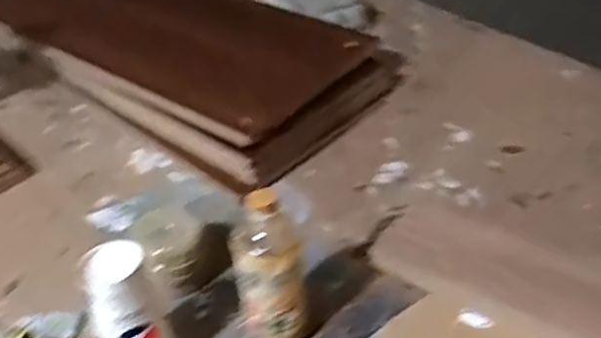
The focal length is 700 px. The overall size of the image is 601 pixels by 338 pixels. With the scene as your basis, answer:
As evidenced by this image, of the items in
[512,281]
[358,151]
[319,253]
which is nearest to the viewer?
[512,281]

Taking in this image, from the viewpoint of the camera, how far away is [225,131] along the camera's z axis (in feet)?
3.362

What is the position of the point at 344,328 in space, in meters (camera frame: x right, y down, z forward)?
(0.053, 0.195, 0.845)

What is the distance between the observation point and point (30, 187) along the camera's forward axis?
3.564 ft

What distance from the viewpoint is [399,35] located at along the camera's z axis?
144.6 cm

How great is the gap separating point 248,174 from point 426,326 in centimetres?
34.7

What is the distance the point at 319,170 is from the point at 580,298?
0.434 m

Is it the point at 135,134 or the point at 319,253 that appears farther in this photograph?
the point at 135,134

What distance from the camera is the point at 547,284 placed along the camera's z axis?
0.824m

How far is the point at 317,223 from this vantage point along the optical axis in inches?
41.16

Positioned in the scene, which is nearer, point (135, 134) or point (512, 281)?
point (512, 281)

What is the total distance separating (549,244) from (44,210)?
0.712m

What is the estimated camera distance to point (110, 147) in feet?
3.764

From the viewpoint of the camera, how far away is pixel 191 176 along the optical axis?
1.094 m

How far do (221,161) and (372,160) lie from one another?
0.795ft

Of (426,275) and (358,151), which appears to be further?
(358,151)

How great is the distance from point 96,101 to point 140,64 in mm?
148

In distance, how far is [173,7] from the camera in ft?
4.340

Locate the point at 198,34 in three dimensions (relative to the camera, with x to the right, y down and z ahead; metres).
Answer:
(-0.181, -0.233, 1.263)

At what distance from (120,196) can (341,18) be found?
569mm

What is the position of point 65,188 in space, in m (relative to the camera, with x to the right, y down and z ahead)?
(-0.363, 0.031, 1.074)

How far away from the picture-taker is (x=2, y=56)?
1330mm

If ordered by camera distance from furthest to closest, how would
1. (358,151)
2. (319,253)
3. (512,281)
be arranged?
(358,151) → (319,253) → (512,281)
